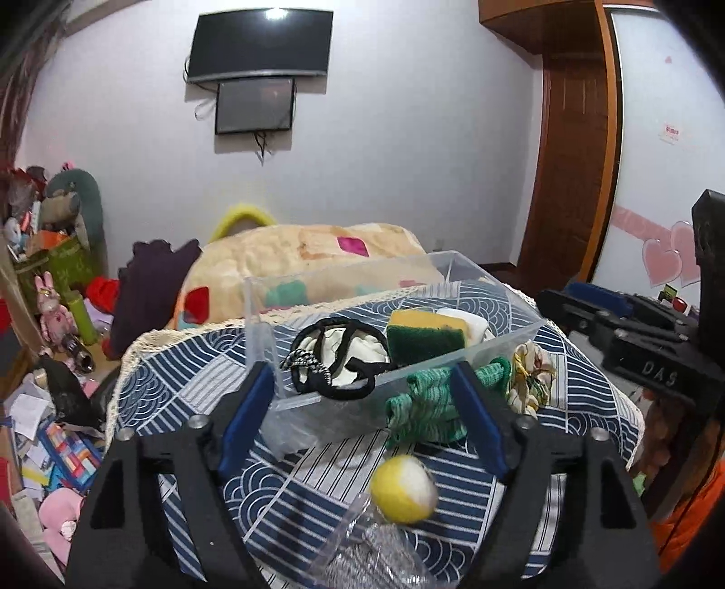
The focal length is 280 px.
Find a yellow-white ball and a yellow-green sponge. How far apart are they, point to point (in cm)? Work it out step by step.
Yellow-white ball: pixel (403, 490), depth ≈ 13.1 cm
Yellow-green sponge: pixel (426, 333), depth ≈ 21.2 cm
Difference in the image plane ≈ 8.6 cm
Depth difference = 21.2 − 13.1 = 8.1 cm
Distance = √(difference in the image plane² + depth difference²) = √(8.6² + 8.1²) = 11.8 cm
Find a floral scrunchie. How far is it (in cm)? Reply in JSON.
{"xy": [530, 375], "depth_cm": 19.4}
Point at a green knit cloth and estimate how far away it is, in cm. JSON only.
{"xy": [426, 402], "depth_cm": 16.1}
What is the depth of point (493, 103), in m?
1.487
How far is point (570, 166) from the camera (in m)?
1.470
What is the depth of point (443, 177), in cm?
166.7
